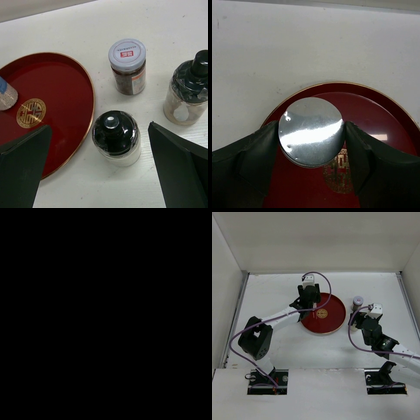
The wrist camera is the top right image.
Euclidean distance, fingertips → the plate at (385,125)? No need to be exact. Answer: Approx. 210 millimeters
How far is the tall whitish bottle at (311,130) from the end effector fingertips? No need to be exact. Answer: Approx. 16 millimeters
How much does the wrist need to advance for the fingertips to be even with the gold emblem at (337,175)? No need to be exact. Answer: Approx. 6 millimeters
